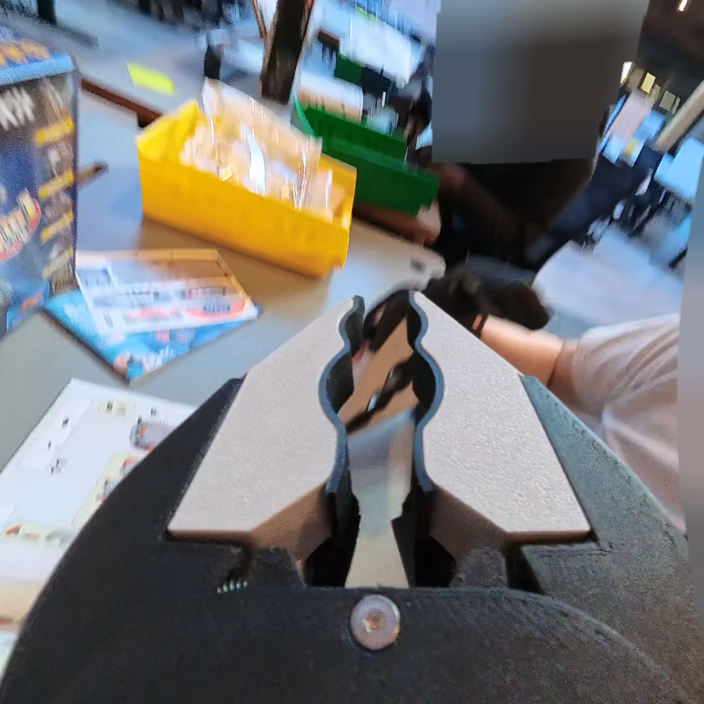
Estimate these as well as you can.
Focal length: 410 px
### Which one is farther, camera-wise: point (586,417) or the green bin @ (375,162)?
The green bin @ (375,162) is farther.

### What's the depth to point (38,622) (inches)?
About 2.3 in.

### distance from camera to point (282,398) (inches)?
Roughly 3.6 in.

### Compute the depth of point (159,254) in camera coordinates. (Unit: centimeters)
Looks like 54.4 cm.

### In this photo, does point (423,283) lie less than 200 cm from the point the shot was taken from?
Yes.

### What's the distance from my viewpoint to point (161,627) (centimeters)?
The depth is 5.4 cm.

